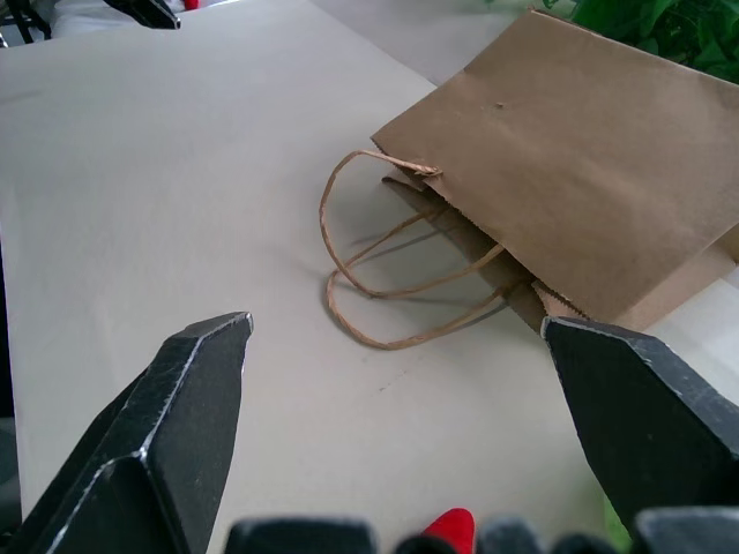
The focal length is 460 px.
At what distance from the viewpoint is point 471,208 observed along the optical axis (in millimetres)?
260

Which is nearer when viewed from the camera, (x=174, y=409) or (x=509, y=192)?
(x=174, y=409)

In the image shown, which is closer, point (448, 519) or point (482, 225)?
point (448, 519)

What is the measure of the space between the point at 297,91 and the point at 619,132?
27.0cm

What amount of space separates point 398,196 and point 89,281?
7.99 inches

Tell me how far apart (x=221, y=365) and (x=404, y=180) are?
0.255 meters

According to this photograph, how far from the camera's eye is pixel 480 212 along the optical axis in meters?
0.256

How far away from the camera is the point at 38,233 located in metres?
0.305

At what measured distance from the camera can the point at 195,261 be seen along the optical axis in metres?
0.280

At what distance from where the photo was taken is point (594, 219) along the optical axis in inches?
8.75

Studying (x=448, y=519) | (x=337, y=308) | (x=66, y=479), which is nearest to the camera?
(x=66, y=479)

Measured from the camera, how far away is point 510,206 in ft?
0.813

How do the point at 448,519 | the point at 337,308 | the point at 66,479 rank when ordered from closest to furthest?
the point at 66,479 < the point at 448,519 < the point at 337,308

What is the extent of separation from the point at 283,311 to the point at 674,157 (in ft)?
0.700

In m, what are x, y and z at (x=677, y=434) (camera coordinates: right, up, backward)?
(0.045, -0.022, -0.064)

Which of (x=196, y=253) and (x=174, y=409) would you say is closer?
(x=174, y=409)

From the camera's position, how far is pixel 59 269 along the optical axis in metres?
0.284

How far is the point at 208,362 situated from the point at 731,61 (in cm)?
39.0

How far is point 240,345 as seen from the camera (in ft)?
0.310

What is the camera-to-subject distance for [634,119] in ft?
0.785

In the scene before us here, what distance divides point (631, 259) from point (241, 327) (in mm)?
187

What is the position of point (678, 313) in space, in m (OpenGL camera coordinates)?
(0.164, -0.019, -0.235)

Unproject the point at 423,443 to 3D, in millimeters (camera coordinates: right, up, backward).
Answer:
(26, -73, -199)
